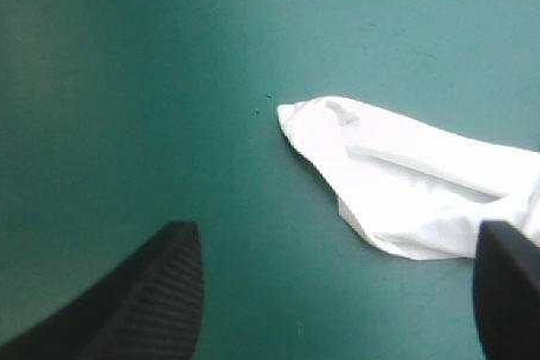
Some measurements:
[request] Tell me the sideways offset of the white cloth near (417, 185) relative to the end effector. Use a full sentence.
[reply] Compared with the fingertips, the white cloth near (417, 185) sits off to the side by 51 millimeters to the right.
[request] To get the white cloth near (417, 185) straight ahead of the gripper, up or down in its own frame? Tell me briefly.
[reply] Shift down.
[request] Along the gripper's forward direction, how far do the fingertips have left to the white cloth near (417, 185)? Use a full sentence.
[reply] Only counting the approach direction, the white cloth near (417, 185) is forward of the fingertip plane by 225 millimeters.
